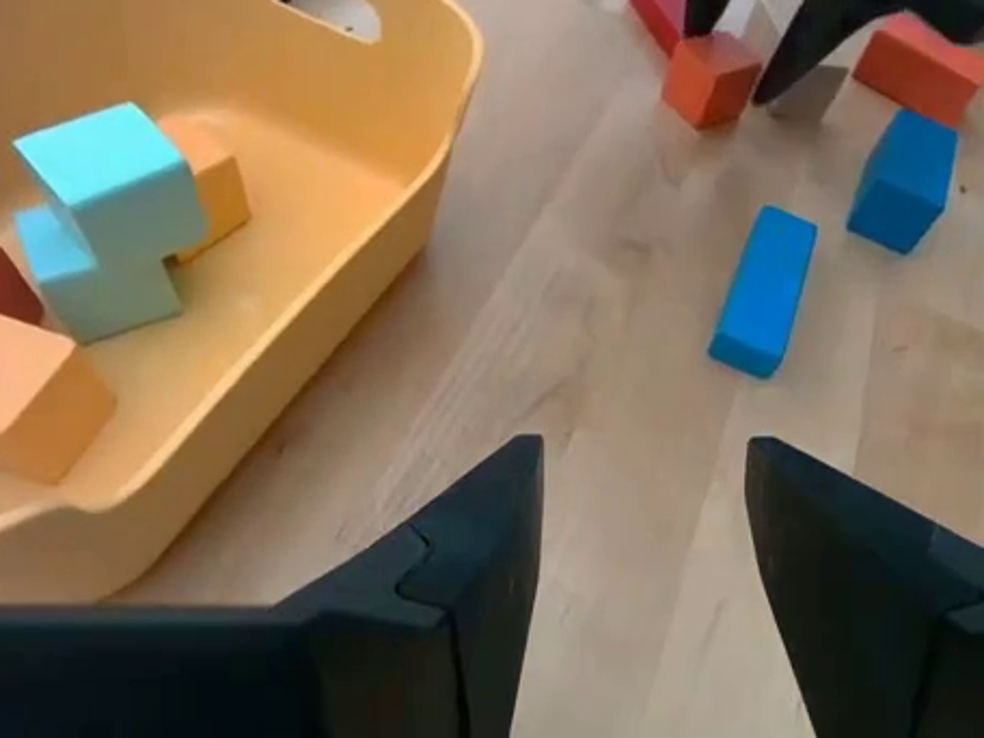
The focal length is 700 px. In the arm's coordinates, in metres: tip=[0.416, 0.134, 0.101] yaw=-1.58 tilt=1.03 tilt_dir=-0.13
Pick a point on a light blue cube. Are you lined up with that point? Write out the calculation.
Light blue cube: at (108, 167)
Where the gripper would land if it went straight down: (549, 661)
Gap right in the picture: about -0.125 m
Gap up in the picture: about 0.093 m
Picture right, in the arm's axes = (cos(yaw), sin(yaw)) = (cos(-1.58), sin(-1.58)) = (-0.009, -1.000)
Picture up, in the arm's axes = (-sin(yaw), cos(yaw)) = (1.000, -0.009)
Move = gap right * picture right + gap up * picture up = -0.125 * (-0.009, -1.000) + 0.093 * (1.000, -0.009) = (0.094, 0.124) m
Target = tip + move = (0.416, 0.134) + (0.094, 0.124) = (0.510, 0.258) m
Length of the move = sqrt(0.094^2 + 0.124^2) = 0.156 m
Lined up (within 0.02 m)? 0.156 >= 0.02, so no
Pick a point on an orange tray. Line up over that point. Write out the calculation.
Orange tray: at (31, 39)
Where the gripper would land if it went straight down: (549, 661)
Gap right in the picture: about -0.176 m
Gap up in the picture: about 0.157 m
Picture right, in the arm's axes = (cos(yaw), sin(yaw)) = (cos(-1.58), sin(-1.58)) = (-0.009, -1.000)
Picture up, in the arm's axes = (-sin(yaw), cos(yaw)) = (1.000, -0.009)
Move = gap right * picture right + gap up * picture up = -0.176 * (-0.009, -1.000) + 0.157 * (1.000, -0.009) = (0.159, 0.175) m
Target = tip + move = (0.416, 0.134) + (0.159, 0.175) = (0.575, 0.309) m
Length of the move = sqrt(0.159^2 + 0.175^2) = 0.236 m
Lined up before the move (within 0.02 m)? 0.236 >= 0.02, so no
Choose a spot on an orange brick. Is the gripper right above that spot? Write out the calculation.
Orange brick: at (928, 72)
Where the gripper would land if it went straight down: (549, 661)
Gap right in the picture: about 0.184 m
Gap up in the picture: about 0.287 m
Picture right, in the arm's axes = (cos(yaw), sin(yaw)) = (cos(-1.58), sin(-1.58)) = (-0.009, -1.000)
Picture up, in the arm's axes = (-sin(yaw), cos(yaw)) = (1.000, -0.009)
Move = gap right * picture right + gap up * picture up = 0.184 * (-0.009, -1.000) + 0.287 * (1.000, -0.009) = (0.285, -0.187) m
Target = tip + move = (0.416, 0.134) + (0.285, -0.187) = (0.701, -0.053) m
Length of the move = sqrt(0.285^2 + (-0.187)^2) = 0.341 m
Lined up (within 0.02 m)? 0.341 >= 0.02, so no
